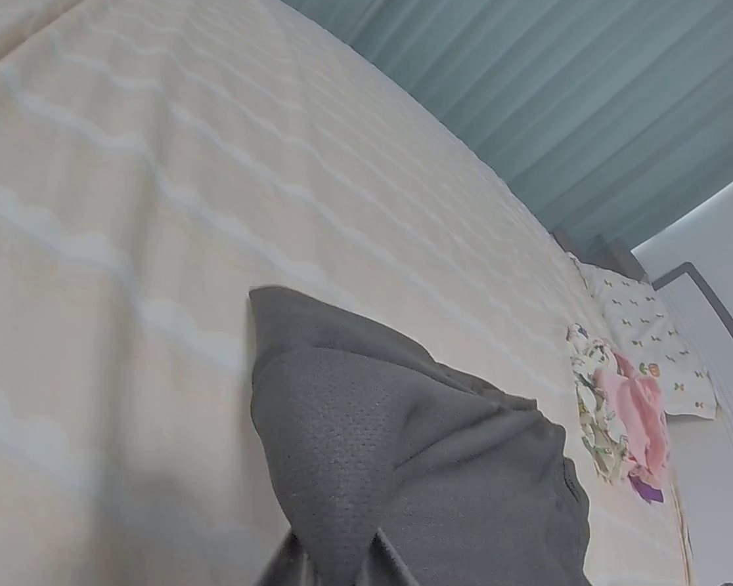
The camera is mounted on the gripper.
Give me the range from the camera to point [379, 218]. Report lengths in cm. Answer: 32.2 centimetres.
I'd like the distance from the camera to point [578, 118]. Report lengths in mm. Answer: 1271 millimetres.
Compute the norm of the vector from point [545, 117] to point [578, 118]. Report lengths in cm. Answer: 15.0 centimetres.
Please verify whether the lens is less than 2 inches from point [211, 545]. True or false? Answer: False.
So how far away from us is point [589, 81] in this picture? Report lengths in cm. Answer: 116.5 centimetres.
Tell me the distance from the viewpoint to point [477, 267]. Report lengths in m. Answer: 0.430 metres.
